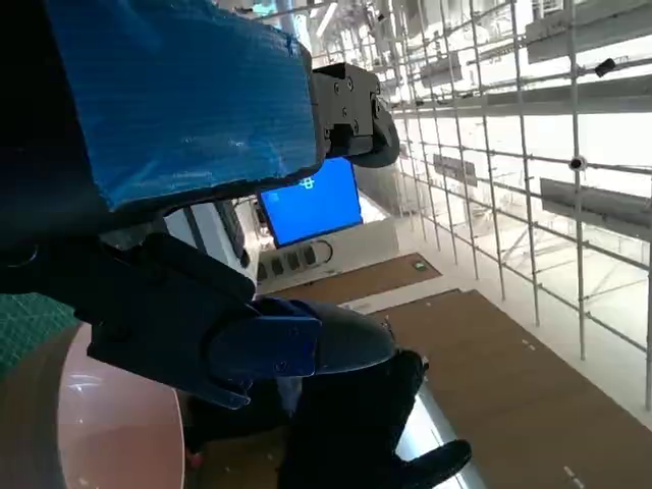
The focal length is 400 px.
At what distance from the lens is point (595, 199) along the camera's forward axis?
9.111ft

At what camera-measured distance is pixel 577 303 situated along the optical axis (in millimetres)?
3155

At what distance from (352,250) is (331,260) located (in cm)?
29.1

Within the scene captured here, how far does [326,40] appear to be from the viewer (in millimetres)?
4553

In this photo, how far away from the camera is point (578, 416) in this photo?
226.5 centimetres

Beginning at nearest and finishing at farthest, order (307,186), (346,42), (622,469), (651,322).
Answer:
(307,186)
(622,469)
(651,322)
(346,42)

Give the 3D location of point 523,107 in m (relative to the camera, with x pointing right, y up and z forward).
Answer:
(1.578, 1.111, 3.155)

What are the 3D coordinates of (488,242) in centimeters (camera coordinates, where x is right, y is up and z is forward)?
(169.1, 4.2, 411.8)

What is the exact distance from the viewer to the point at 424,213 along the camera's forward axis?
513.1 centimetres

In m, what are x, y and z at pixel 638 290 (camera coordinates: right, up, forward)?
(2.111, -0.295, 2.663)

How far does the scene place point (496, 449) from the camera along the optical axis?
2171mm

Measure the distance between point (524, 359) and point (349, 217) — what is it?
205.4 centimetres

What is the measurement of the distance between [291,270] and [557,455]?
336.0cm

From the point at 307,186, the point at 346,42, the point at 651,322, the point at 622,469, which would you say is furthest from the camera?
the point at 346,42

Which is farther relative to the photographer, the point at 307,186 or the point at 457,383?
the point at 457,383

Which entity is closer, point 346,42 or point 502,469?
point 502,469

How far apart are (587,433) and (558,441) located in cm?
16.9

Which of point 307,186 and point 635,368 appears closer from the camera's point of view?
point 307,186

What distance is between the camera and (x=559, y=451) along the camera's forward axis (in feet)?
6.833

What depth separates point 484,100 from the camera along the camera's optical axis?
11.780 ft

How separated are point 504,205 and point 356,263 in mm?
1860

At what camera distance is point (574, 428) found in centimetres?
219.4

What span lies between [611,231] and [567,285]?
670 millimetres
